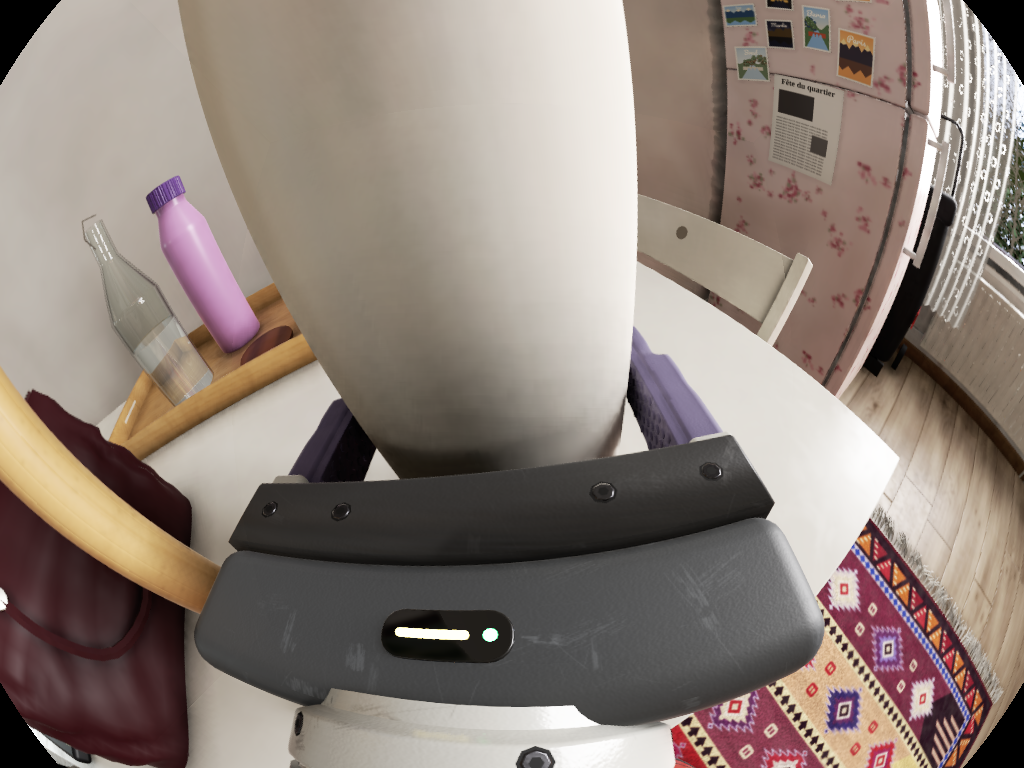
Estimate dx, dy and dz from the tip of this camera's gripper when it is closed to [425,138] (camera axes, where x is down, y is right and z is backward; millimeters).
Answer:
(-19, -4, 118)

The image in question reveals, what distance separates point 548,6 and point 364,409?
81mm

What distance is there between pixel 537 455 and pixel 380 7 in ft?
0.28

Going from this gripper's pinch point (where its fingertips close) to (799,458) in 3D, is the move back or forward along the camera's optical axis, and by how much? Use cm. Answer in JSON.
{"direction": "forward", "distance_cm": 5.4}

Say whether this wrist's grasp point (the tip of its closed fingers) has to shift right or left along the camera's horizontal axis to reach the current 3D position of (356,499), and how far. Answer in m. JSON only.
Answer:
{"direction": "left", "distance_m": 0.026}

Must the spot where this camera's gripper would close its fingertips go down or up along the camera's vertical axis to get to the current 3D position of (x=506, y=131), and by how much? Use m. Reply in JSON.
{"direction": "up", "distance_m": 0.021}

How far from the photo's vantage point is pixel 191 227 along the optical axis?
31.9 cm

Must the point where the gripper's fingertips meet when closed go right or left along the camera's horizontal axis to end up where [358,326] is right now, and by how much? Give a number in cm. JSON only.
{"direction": "left", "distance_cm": 1.9}

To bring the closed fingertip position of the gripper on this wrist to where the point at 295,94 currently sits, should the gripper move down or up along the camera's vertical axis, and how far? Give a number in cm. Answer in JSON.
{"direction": "up", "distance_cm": 2.5}

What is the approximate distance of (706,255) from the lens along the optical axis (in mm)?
475

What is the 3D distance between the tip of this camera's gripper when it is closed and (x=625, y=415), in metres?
0.15

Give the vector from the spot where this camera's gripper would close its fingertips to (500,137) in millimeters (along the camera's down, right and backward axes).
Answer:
(-21, 4, 115)

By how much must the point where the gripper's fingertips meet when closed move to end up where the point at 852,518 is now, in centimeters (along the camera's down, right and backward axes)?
(10.7, 25.1, -0.8)

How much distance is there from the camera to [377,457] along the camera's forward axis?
10.81 inches

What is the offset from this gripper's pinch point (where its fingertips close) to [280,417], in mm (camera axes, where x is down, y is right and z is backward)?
(46, -244, -177)

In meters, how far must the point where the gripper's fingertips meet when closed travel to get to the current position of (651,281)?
0.32

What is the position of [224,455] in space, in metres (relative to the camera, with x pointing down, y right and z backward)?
(0.079, -0.319, -0.301)

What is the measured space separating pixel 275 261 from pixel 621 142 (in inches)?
2.49

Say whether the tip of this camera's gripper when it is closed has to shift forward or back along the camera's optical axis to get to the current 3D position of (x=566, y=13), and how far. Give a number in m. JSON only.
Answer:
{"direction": "back", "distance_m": 0.124}

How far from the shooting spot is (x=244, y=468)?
0.28 metres
